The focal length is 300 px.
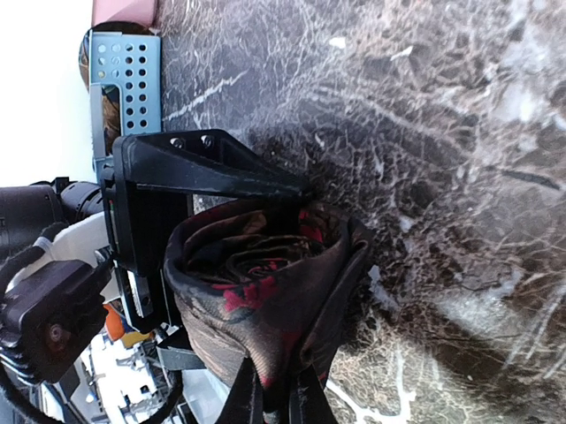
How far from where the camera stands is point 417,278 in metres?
0.092

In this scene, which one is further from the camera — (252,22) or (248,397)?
(252,22)

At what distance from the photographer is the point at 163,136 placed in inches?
5.03

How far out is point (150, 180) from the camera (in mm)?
119

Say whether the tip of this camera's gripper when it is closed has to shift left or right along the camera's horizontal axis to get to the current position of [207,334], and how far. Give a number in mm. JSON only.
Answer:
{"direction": "left", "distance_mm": 22}

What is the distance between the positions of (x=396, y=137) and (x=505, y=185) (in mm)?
38

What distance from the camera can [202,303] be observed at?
8.0cm

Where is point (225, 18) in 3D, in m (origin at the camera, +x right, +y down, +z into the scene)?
(-0.031, -0.125, 0.166)

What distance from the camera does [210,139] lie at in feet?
0.491

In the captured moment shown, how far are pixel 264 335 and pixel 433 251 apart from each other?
57 mm

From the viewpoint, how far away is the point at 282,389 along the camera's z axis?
0.235ft

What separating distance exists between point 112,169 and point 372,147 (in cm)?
11.7

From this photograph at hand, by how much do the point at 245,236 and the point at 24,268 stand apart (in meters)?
0.099

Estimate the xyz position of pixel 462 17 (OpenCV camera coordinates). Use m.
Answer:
(0.052, -0.054, 0.060)

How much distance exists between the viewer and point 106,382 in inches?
110.47

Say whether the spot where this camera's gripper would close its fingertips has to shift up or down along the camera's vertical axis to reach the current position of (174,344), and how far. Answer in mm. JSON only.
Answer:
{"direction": "down", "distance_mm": 22}

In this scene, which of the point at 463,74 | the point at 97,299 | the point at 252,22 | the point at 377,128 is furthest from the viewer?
the point at 252,22

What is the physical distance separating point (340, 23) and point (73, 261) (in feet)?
0.493

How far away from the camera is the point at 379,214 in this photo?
0.332 ft

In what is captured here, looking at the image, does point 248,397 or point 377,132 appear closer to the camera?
point 248,397

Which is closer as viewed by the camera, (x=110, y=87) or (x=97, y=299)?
(x=97, y=299)

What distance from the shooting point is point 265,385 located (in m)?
0.071

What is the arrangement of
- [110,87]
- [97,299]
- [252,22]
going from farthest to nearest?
1. [110,87]
2. [252,22]
3. [97,299]

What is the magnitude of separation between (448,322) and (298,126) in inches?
3.87

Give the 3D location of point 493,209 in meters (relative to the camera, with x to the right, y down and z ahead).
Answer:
(0.059, -0.001, 0.067)

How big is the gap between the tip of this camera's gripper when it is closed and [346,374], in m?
0.057

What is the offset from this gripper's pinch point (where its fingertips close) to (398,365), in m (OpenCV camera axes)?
(0.048, 0.008, 0.008)
